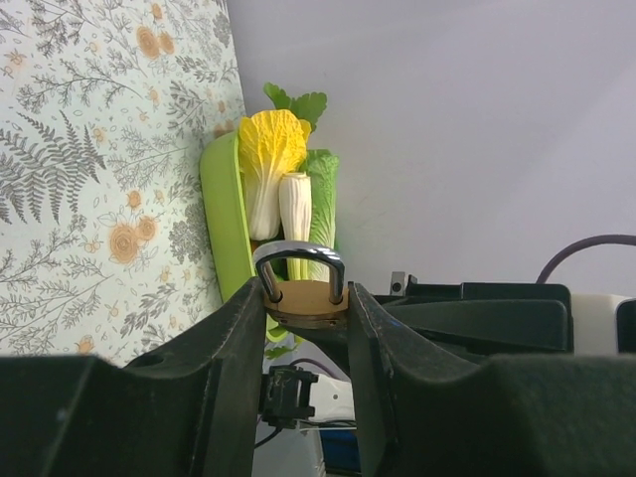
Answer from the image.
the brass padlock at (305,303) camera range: 14 cm.
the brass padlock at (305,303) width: 3 cm.
